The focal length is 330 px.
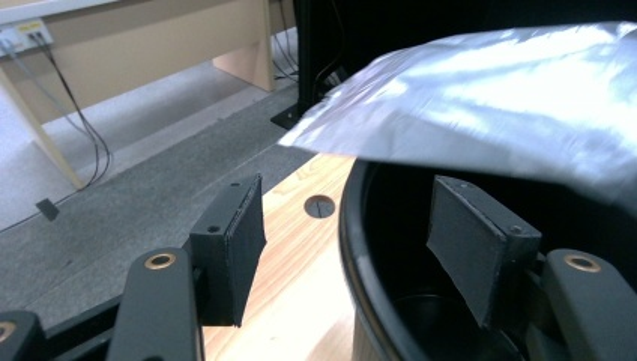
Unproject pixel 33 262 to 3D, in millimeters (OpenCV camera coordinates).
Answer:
(-1046, 301, 1189)

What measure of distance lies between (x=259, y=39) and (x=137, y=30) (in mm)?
707

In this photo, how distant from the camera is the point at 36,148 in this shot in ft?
5.48

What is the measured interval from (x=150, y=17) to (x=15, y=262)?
1086mm

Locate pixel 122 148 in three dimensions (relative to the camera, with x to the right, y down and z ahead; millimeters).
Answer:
(-1011, -167, 1674)

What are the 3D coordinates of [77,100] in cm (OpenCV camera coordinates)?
(-96.1, -32.1, 128.9)

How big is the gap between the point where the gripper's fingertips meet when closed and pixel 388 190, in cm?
12.1

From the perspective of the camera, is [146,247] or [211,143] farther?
[211,143]

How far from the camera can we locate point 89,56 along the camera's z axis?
4.110ft

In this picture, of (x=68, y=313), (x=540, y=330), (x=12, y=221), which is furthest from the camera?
(x=12, y=221)

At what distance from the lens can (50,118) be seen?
1249mm

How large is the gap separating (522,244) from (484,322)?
0.02 meters

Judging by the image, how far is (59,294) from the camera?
1102 millimetres

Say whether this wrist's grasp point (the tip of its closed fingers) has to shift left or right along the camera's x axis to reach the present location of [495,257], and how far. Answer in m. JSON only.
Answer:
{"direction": "right", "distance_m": 0.030}

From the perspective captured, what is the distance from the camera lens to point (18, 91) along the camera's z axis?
113.8 cm

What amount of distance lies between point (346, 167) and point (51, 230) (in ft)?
4.40

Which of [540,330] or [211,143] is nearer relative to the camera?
[540,330]

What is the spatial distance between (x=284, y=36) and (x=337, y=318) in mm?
2068

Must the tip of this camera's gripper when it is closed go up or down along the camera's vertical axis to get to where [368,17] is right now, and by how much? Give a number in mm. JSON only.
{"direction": "up", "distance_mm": 732}

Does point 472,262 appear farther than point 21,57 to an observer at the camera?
No

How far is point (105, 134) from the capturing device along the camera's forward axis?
175.7 cm

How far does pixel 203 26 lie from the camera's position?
1.58 m

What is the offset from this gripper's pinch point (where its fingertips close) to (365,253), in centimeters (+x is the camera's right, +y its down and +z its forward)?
(1.1, 2.5, 3.1)

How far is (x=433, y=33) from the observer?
1.28m

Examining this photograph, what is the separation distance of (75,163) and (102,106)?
1.767ft

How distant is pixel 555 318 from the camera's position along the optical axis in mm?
61

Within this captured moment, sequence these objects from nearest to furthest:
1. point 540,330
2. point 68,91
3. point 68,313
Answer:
point 540,330
point 68,313
point 68,91
